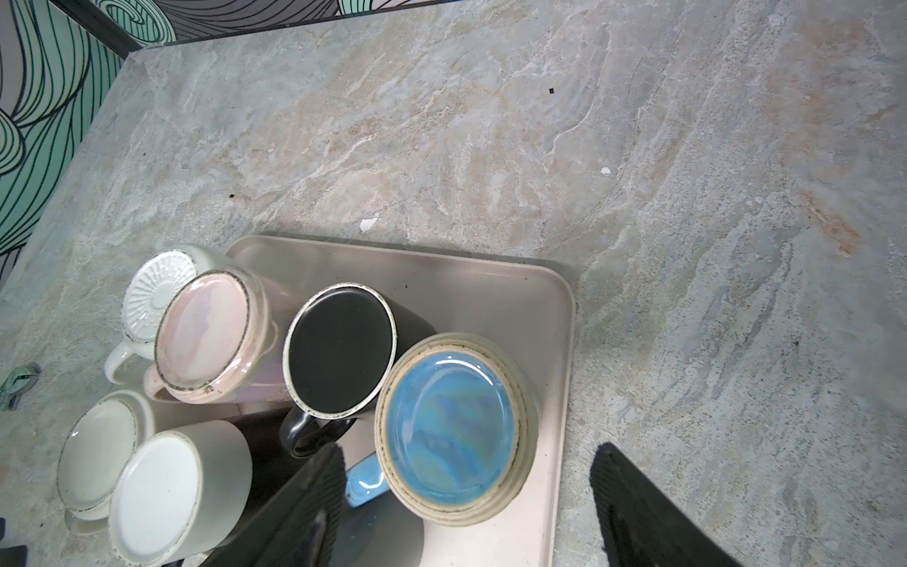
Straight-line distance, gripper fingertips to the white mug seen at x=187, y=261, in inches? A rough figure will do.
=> 11 in
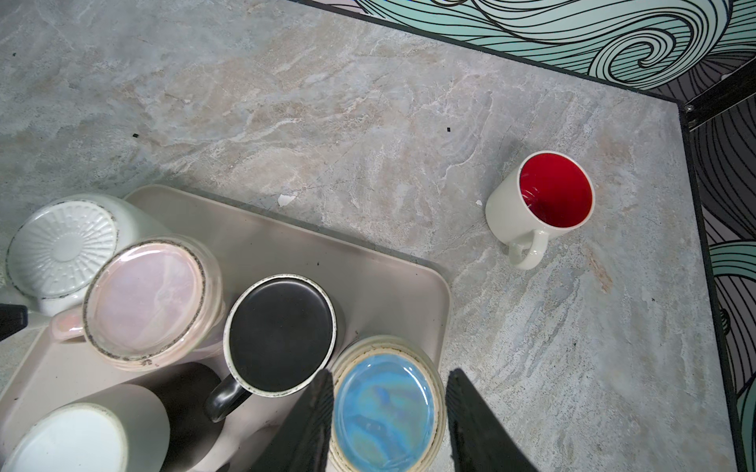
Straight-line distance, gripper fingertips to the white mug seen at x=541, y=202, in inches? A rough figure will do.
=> 13 in
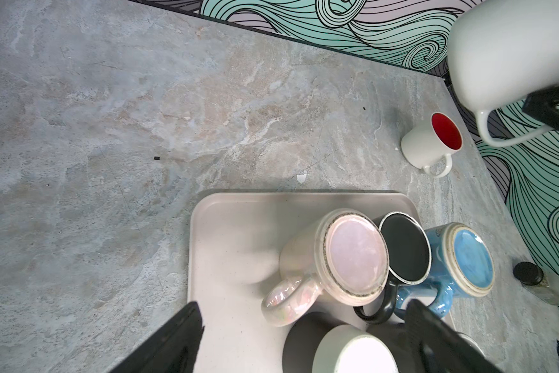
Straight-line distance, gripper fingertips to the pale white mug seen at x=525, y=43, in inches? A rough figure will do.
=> 9 in
